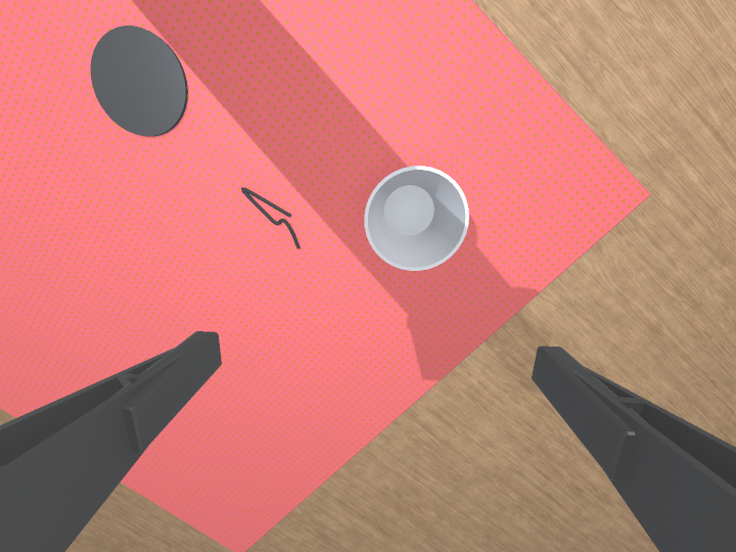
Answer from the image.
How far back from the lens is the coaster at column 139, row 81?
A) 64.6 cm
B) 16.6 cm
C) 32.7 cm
C
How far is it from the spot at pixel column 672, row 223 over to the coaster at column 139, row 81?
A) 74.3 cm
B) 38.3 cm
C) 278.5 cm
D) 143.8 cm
D
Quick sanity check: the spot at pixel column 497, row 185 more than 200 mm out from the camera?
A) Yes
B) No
A
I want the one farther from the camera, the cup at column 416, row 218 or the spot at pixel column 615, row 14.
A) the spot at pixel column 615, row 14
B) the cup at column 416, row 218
A
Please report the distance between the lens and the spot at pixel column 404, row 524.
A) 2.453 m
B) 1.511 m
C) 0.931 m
B
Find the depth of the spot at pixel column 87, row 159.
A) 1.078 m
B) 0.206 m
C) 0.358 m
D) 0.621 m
C
